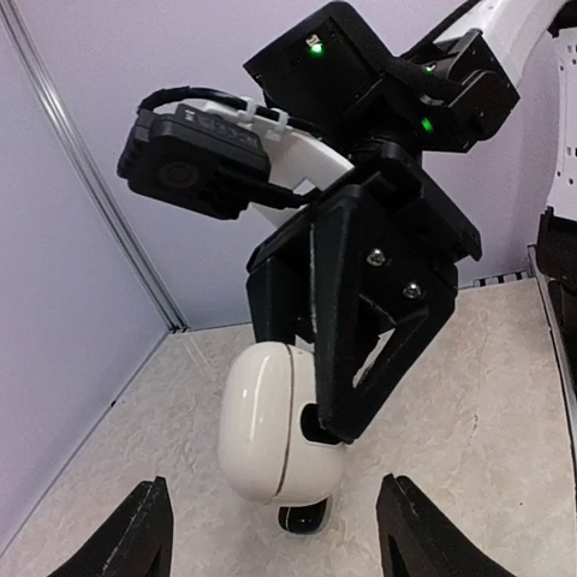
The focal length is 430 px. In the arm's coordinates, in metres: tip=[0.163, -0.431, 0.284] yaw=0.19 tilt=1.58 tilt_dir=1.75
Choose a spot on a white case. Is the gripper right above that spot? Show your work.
White case: pixel (267, 421)
Where the gripper would land: below the image
Error right in the image ≈ -0.002 m
Error up in the image ≈ 0.030 m
Image right, in the arm's axes = (cos(yaw), sin(yaw)) = (cos(0.19), sin(0.19)) = (0.982, 0.189)
Image up, in the arm's axes = (-sin(yaw), cos(yaw)) = (-0.189, 0.982)
Move = error right * image right + error up * image up = -0.002 * (0.982, 0.189) + 0.030 * (-0.189, 0.982) = (-0.008, 0.029) m
New position = tip + move = (0.163, -0.431) + (-0.008, 0.029) = (0.155, -0.402) m
Length of the move = sqrt((-0.008)^2 + 0.029^2) = 0.030 m
Lined up (within 0.02 m)? 0.030 >= 0.02, so no
